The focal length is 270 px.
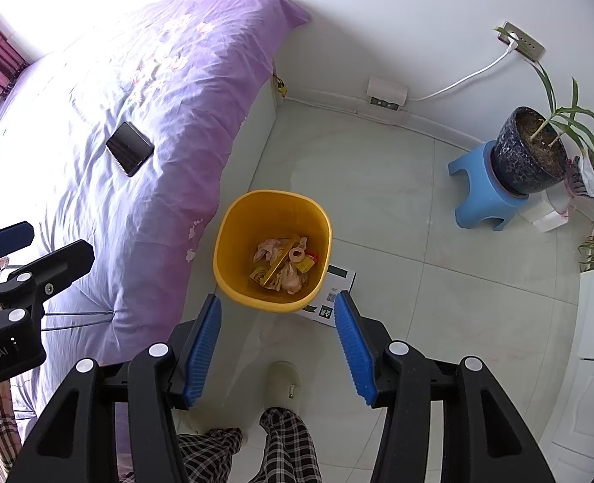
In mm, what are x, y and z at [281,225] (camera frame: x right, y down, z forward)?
(-38, -39, 658)

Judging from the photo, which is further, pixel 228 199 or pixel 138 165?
pixel 228 199

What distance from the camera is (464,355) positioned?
0.746 metres

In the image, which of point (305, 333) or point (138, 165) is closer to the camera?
point (138, 165)

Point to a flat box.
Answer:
(330, 292)

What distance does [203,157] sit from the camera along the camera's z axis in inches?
18.50

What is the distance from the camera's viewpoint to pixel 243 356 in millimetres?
788

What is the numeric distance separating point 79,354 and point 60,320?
8.8 centimetres

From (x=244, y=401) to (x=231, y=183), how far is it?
70.4cm

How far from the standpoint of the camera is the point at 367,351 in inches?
3.38

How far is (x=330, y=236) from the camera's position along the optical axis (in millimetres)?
481

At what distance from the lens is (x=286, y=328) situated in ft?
2.637

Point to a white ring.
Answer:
(296, 254)

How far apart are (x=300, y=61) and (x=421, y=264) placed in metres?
0.825

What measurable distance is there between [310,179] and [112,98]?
701 millimetres

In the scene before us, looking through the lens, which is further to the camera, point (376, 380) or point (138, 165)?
point (138, 165)

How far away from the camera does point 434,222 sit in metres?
0.865

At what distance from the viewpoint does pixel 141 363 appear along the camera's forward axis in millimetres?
68

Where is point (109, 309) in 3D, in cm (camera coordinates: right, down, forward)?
(-34.0, 12.8, 38.5)
